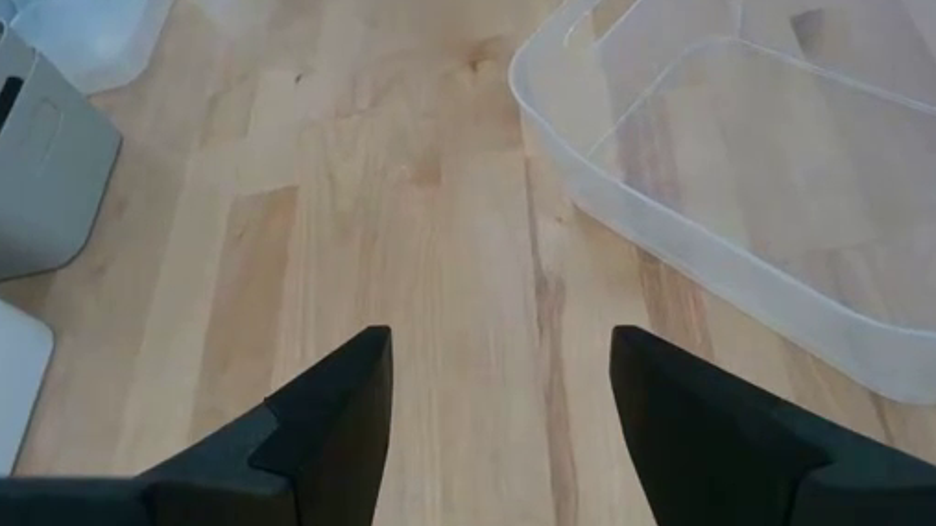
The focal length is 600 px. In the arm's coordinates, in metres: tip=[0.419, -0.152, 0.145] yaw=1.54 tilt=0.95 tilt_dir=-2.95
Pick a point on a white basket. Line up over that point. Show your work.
White basket: pixel (783, 124)
Spot straight below the gripper: (592, 502)
Error right in the image ≈ 0.110 m
Error up in the image ≈ 0.156 m
Image right, in the arm's axes = (cos(yaw), sin(yaw)) = (cos(1.54), sin(1.54)) = (0.031, 1.000)
Image up, in the arm's axes = (-sin(yaw), cos(yaw)) = (-1.000, 0.031)
Move = error right × image right + error up × image up = 0.110 × (0.031, 1.000) + 0.156 × (-1.000, 0.031) = (-0.153, 0.115) m
Goal = tip + move = (0.419, -0.152) + (-0.153, 0.115) = (0.266, -0.037) m
Length of the move = √((-0.153)² + 0.115²) = 0.191 m
Lined up before the move (within 0.02 m)? 0.191 ≥ 0.02, so no
